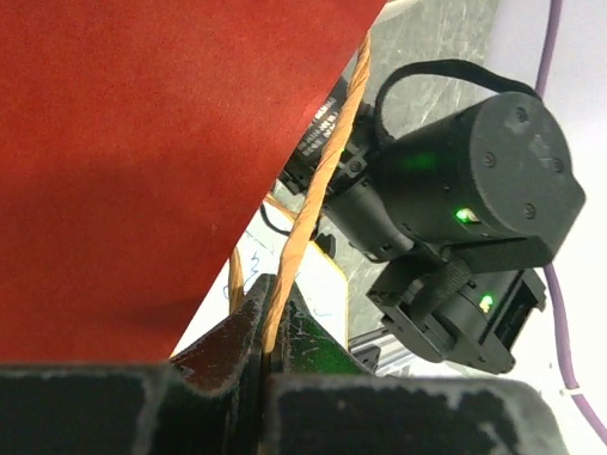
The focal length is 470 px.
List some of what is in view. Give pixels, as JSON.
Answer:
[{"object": "twine handle", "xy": [317, 182]}]

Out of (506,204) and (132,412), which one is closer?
(132,412)

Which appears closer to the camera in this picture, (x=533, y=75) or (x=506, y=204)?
(x=506, y=204)

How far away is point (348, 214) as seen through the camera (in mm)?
246

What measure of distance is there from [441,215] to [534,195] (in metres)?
0.037

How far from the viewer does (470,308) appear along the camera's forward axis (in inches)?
9.70

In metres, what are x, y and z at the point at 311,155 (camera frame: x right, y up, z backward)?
(0.004, 0.036, -0.235)

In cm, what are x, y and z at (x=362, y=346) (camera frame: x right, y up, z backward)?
(9.8, -19.9, -77.9)

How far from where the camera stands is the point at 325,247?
22.89 inches

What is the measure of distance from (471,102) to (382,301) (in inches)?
26.20

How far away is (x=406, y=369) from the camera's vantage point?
0.948m

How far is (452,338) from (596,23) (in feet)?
2.387

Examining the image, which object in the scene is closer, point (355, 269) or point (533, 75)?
point (355, 269)

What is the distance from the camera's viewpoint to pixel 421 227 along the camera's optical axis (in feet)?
0.719

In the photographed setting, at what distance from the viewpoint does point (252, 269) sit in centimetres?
42.6

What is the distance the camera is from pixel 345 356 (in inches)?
3.36

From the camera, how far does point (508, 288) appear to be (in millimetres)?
262

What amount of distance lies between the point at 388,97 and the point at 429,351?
1.488ft
